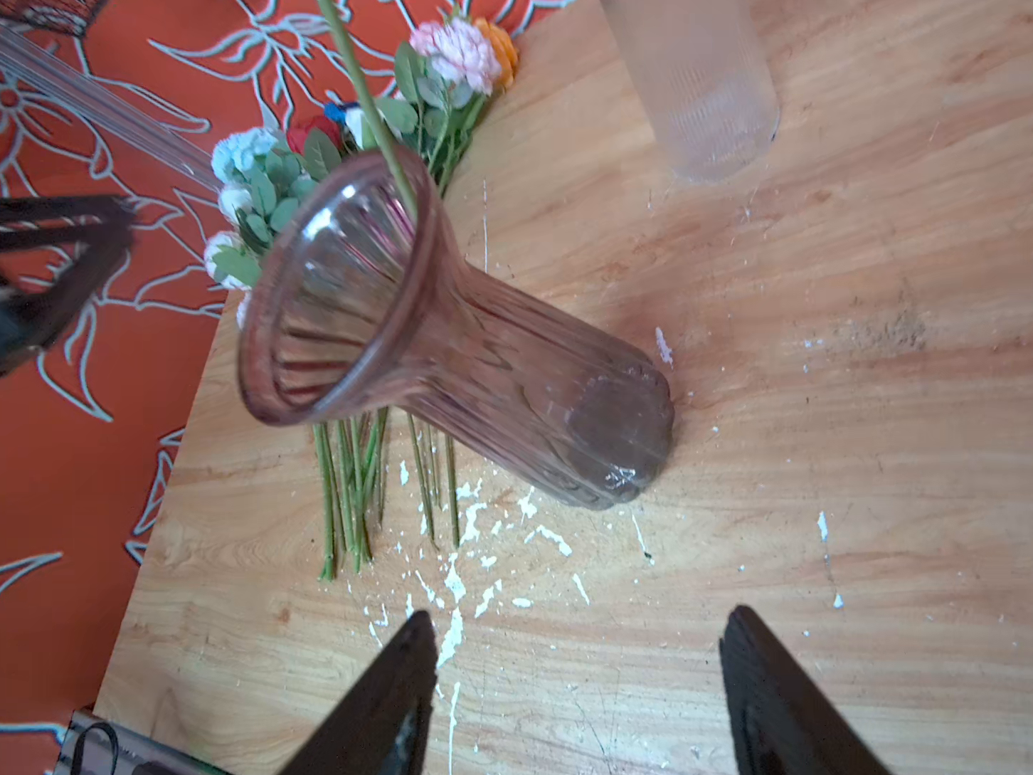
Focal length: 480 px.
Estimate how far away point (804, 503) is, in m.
0.257
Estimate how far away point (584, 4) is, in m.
0.520
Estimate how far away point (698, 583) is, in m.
0.270
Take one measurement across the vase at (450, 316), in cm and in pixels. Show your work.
Real size ≈ 20.5 cm
Edge pixels: (263, 266), (660, 373)
Size in the image = √((660 - 263)² + (373 - 266)²) = 411 px
